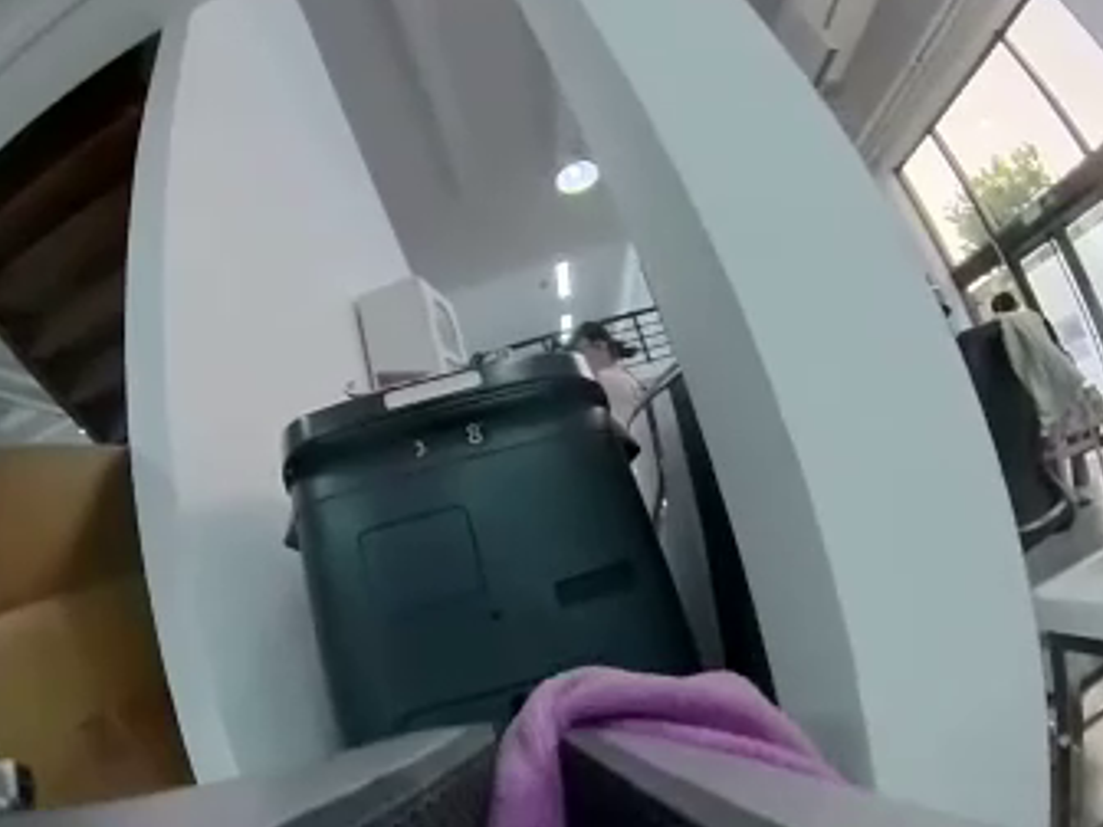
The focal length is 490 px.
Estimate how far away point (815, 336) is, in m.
0.387
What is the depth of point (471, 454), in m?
0.687
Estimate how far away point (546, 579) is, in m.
0.665
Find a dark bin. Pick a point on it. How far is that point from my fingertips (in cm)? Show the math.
Where the fingertips would meet: pixel (496, 717), depth ≈ 10.7 cm
Dark bin: pixel (477, 549), depth ≈ 66.3 cm
Ahead = object depth − fingertip depth = 66.3 − 10.7 = 55.6 cm
Right of the fingertips ≈ -6.0 cm
Down from the fingertips ≈ 3.5 cm
Total distance = √(ahead² + right² + down²) = √(55.6² + (-6.0)² + 3.5²) = 56.0 cm
